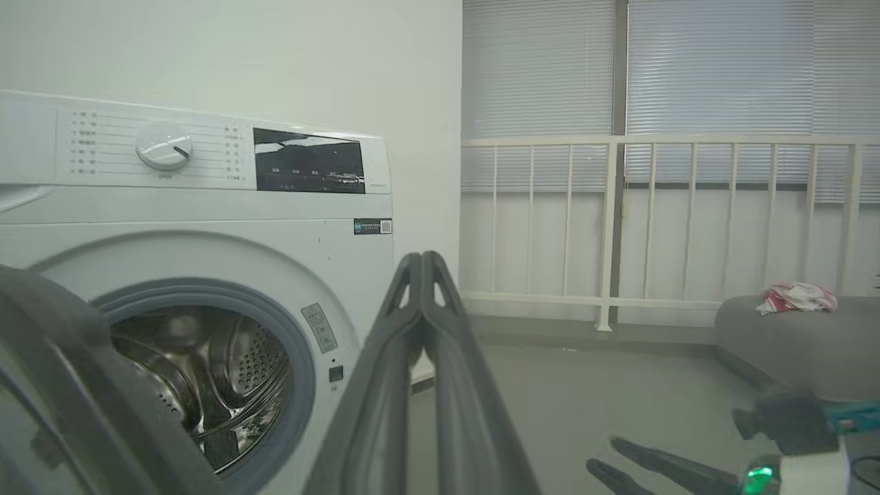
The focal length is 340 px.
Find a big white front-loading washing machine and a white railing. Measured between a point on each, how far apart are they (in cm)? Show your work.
Big white front-loading washing machine: at (203, 218), depth ≈ 40.9 cm
White railing: at (771, 139), depth ≈ 141.9 cm
Difference across the image ≈ 180.9 cm
Depth difference = 141.9 − 40.9 = 101.0 cm
Distance = √(difference across the image² + depth difference²) = √(180.9² + 101.0²) = 207.2 cm
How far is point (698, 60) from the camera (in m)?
1.470
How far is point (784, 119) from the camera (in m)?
1.420
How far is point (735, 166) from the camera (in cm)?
149.4
